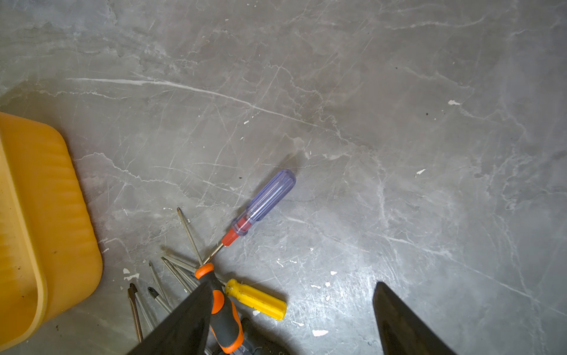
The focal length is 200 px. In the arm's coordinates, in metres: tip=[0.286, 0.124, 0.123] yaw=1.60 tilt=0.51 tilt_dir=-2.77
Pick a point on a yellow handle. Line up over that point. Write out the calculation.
Yellow handle: at (252, 297)
Spot straight below the gripper: (306, 230)
Offset right in the picture ~ -0.054 m
Offset up in the picture ~ -0.064 m
Picture right, in the arm's axes = (cos(yaw), sin(yaw)) = (cos(1.60), sin(1.60)) = (-0.029, 1.000)
Picture up, in the arm's axes = (-sin(yaw), cos(yaw)) = (-1.000, -0.029)
Move = offset right * picture right + offset up * picture up = -0.054 * (-0.029, 1.000) + (-0.064) * (-1.000, -0.029) = (0.066, -0.052) m
Goal = tip + move = (0.286, 0.124) + (0.066, -0.052) = (0.352, 0.072) m
Length of the move = sqrt(0.066**2 + (-0.052)**2) = 0.084 m
Lined up before the move (within 0.02 m)? 0.084 >= 0.02, so no
